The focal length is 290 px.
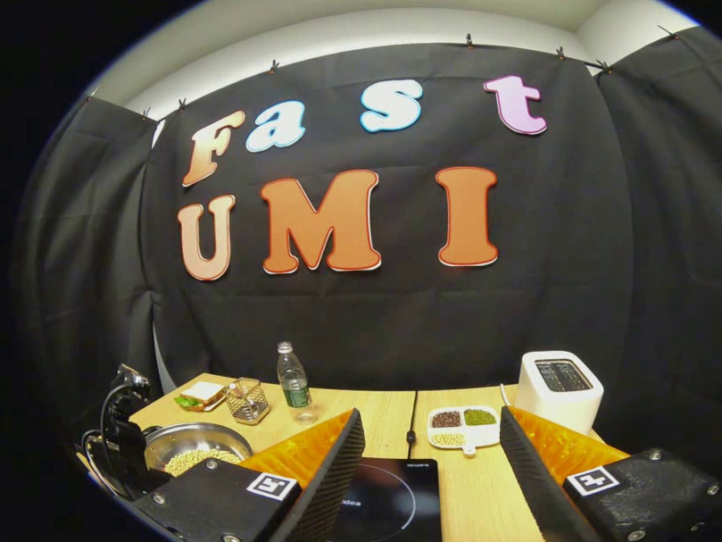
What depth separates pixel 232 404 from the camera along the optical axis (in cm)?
59.0

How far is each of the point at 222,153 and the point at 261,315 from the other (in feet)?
2.25

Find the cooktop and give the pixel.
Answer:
(390, 513)

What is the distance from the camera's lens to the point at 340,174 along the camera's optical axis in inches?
31.99

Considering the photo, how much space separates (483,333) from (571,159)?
707mm

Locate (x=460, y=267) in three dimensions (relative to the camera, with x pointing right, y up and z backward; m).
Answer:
(0.278, 0.013, -0.758)

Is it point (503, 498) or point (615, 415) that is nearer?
point (503, 498)

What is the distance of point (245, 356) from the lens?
2.995ft

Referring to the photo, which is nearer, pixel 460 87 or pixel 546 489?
pixel 546 489

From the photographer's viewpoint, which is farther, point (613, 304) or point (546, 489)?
point (613, 304)

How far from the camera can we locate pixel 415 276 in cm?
78.7

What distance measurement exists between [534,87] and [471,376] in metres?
1.17

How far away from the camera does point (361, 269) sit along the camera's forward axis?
32.12 inches

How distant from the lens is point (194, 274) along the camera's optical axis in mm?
928

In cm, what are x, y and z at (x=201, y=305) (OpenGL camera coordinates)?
(-61.3, -13.1, -93.8)

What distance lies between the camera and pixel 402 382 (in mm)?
809

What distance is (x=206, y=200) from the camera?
2.958 feet

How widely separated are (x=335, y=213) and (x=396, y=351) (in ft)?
1.62

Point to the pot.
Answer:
[199,440]
